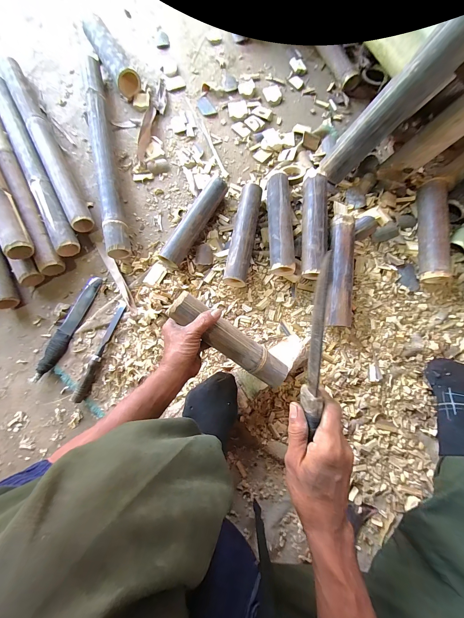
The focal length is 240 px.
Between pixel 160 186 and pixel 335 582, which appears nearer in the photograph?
pixel 335 582

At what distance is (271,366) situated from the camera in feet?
1.514

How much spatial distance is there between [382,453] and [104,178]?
928 mm

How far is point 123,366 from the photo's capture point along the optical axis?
575mm

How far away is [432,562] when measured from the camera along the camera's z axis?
35.4 centimetres

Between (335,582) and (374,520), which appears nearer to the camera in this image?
(335,582)

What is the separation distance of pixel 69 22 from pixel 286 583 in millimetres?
1576

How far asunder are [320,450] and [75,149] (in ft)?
3.130

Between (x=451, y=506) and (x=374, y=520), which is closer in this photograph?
(x=451, y=506)

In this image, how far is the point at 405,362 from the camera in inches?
22.32

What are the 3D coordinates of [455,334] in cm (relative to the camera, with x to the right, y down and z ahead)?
(53.2, 6.1, 57.5)

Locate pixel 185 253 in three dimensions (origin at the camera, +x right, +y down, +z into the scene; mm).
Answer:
(-117, -139, 605)

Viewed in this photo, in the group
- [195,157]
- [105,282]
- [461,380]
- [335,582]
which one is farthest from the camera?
[195,157]

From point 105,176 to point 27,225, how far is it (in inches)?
8.76

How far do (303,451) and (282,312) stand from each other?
351 mm

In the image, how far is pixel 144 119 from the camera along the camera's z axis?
27.83 inches

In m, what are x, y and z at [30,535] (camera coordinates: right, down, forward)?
(-0.092, 0.103, 0.110)

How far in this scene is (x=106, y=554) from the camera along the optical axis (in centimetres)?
12.0

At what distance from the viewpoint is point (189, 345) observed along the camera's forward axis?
0.400 metres

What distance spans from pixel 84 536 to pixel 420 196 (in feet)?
2.733

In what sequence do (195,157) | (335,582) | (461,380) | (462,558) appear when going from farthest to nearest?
(195,157), (461,380), (462,558), (335,582)

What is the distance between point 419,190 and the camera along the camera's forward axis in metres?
0.614

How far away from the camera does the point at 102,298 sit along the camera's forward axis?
618 millimetres
